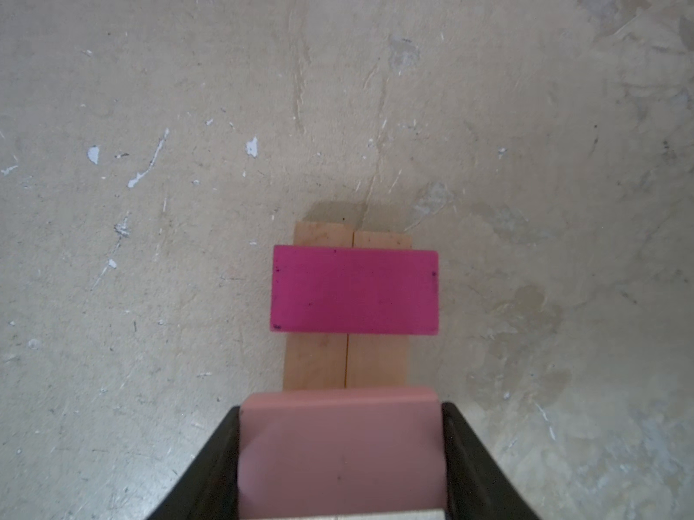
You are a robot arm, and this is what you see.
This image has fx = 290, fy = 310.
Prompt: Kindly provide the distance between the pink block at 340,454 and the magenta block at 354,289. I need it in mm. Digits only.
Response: 47

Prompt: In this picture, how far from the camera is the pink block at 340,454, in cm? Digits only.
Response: 8.1

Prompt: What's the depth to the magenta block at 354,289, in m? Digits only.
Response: 0.105

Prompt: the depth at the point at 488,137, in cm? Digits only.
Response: 14.6

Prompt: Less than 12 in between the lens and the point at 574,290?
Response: yes

